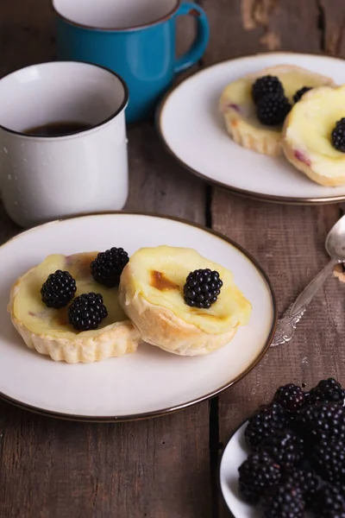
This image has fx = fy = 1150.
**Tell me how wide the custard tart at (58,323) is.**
Measured across, the custard tart at (58,323) comes to 8.1 cm.

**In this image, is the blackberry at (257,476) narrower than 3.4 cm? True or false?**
True.

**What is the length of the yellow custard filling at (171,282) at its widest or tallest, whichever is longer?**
In the real world, the longest dimension of the yellow custard filling at (171,282) is about 7.9 cm.

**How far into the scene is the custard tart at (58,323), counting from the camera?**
The picture puts the custard tart at (58,323) at a depth of 68.0 cm.

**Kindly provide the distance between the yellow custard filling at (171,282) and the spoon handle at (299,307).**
The 3D distance between the yellow custard filling at (171,282) and the spoon handle at (299,307) comes to 10.1 cm.

